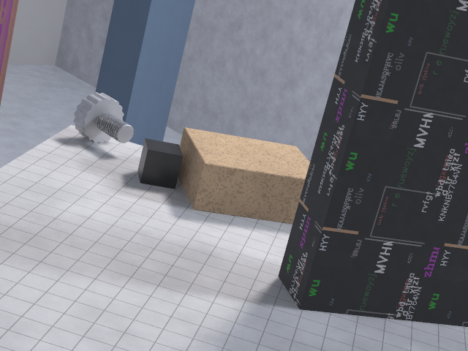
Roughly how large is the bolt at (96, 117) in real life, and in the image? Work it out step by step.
Real size ≈ 4.9 cm
Opposite edges: (74, 117), (122, 117)
Size in pixels = 122 - 74 = 48 px
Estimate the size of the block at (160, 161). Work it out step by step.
Real size ≈ 4.3 cm
Opposite edges: (156, 185), (164, 142)
Size in pixels = sqrt((164 - 156)^2 + (185 - 142)^2) = 44 px
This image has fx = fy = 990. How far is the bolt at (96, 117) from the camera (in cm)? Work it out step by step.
Depth = focal length * real size / size in pixels = 990 * 4.9 / 48 = 101.1 cm
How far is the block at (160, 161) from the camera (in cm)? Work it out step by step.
Depth = focal length * real size / size in pixels = 990 * 4.3 / 44 = 96.8 cm
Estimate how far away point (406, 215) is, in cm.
72.8
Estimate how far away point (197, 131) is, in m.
0.957
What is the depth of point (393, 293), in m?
0.750
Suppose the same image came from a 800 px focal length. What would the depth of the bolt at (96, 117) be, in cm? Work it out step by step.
Depth = focal length * real size / size in pixels = 800 * 4.9 / 48 = 81.7 cm
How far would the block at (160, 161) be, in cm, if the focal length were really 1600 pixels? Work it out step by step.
Depth = focal length * real size / size in pixels = 1600 * 4.3 / 44 = 156.4 cm
